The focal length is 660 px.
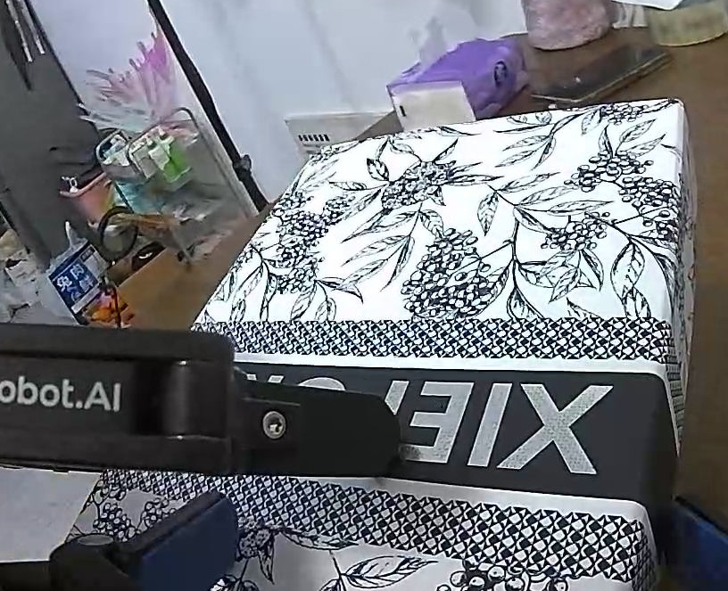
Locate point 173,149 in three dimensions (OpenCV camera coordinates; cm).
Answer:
(-52.3, -40.0, 171.9)

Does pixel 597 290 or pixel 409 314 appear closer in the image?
pixel 597 290

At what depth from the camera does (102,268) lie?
64.26 inches

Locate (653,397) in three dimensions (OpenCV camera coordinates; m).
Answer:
(0.059, 0.020, 0.124)

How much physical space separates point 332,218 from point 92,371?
0.14 meters

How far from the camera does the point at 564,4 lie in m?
0.75

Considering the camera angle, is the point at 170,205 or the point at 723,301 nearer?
the point at 723,301

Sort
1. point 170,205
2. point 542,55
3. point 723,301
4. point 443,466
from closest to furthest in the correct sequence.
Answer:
1. point 443,466
2. point 723,301
3. point 542,55
4. point 170,205

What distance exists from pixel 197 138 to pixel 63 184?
0.94 m

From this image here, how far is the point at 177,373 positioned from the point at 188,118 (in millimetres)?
1889

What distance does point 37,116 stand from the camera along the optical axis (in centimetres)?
231.9

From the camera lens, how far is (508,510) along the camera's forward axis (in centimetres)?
12.3

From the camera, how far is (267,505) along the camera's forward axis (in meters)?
0.15

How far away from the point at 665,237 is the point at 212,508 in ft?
0.40

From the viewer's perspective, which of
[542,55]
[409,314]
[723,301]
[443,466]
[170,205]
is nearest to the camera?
[443,466]

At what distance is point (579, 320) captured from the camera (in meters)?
0.14

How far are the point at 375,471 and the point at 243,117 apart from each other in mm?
1669

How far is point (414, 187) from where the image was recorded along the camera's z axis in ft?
0.68

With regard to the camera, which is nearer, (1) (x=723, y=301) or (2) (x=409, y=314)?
(2) (x=409, y=314)

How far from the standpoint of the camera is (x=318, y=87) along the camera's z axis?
54.62 inches

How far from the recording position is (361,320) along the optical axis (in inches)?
6.92

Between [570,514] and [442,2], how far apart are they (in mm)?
1048

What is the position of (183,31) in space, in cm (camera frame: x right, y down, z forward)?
(-49.4, -70.5, 162.1)
